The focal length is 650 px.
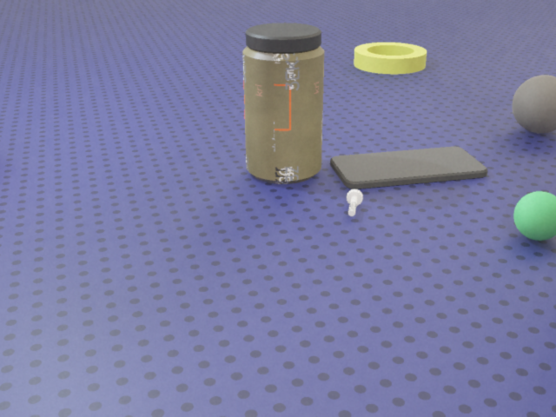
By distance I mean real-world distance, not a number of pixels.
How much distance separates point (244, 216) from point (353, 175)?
0.12 metres

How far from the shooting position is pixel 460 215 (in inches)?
22.77

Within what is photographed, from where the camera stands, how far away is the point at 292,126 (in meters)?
0.61

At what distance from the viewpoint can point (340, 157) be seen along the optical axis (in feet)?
2.23

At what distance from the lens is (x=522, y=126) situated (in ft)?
2.50

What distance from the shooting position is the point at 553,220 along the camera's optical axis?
20.17 inches

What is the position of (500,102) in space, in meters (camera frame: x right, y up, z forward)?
(0.300, 0.143, 0.878)

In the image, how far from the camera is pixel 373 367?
396 millimetres

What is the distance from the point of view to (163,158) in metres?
0.70

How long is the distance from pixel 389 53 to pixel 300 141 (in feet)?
1.77

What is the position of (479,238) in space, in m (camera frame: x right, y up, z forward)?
(0.167, -0.025, 0.540)

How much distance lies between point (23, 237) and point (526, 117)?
0.55m

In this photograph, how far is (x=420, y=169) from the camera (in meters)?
0.65

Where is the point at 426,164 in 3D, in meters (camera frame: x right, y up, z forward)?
(0.151, 0.045, 0.661)

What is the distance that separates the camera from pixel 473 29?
4.314 ft
